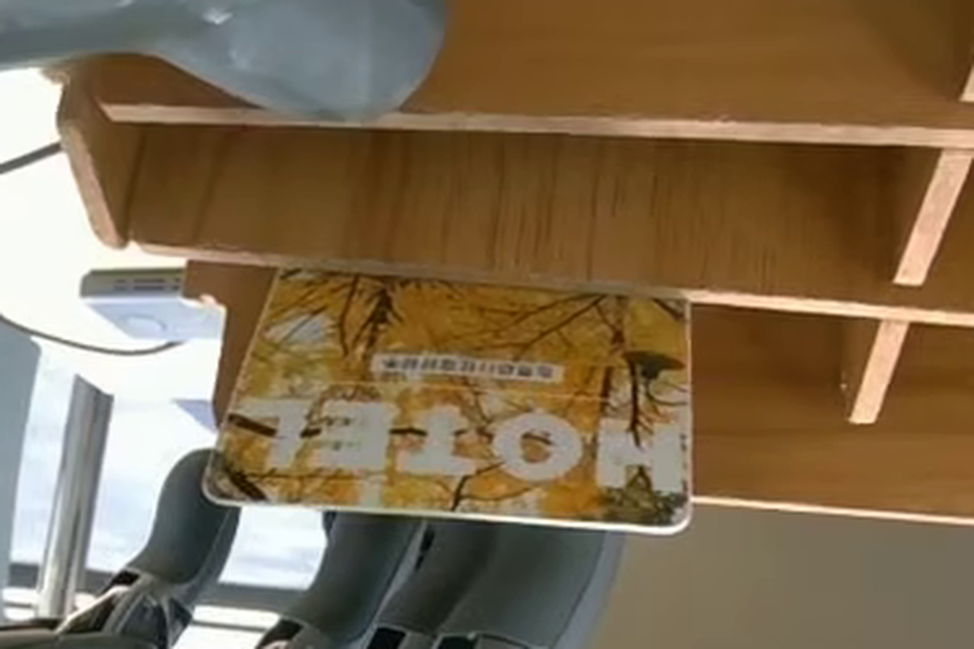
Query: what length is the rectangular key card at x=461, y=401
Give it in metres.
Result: About 0.057 m.
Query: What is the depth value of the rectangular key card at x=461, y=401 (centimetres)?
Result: About 13.9 cm.
